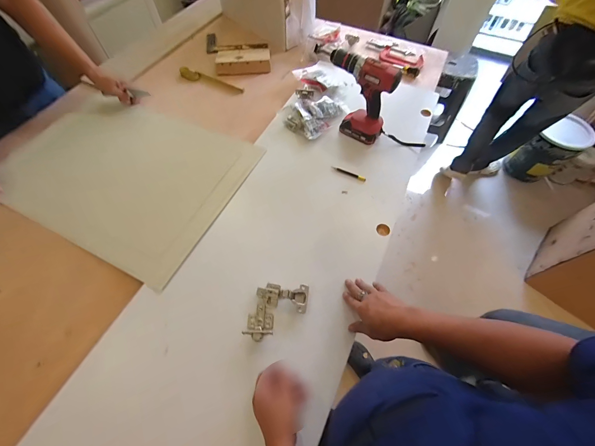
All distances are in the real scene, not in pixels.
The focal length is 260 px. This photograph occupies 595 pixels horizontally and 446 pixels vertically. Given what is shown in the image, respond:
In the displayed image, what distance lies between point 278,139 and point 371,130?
0.281 m

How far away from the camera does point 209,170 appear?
72.5 centimetres

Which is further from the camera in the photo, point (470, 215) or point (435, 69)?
point (470, 215)

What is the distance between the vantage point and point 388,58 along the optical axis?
1070 millimetres

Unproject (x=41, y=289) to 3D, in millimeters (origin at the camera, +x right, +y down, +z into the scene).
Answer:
(-595, 155, 610)

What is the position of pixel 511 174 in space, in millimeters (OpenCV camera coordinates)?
(1440, -329, 1769)

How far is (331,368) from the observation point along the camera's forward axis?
516 millimetres

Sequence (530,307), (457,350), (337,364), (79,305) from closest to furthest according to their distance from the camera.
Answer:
(457,350) → (337,364) → (79,305) → (530,307)

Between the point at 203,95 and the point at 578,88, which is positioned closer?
the point at 203,95

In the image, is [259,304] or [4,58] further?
[4,58]

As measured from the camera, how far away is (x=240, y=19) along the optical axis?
1.134m

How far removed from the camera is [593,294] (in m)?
1.212

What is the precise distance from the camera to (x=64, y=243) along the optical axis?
681 millimetres

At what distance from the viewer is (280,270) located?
0.614 meters

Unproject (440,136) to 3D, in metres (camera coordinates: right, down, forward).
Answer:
(1.024, -0.619, 1.878)

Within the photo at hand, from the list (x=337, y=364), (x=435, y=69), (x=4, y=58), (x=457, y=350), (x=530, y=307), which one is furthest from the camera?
(x=530, y=307)

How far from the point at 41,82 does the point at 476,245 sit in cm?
214.6

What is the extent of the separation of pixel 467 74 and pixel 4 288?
2208 mm

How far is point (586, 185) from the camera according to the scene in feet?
5.572

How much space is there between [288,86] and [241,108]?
237 mm

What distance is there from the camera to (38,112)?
3.055ft

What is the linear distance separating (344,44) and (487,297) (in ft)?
5.035

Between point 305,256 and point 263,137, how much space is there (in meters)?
0.412
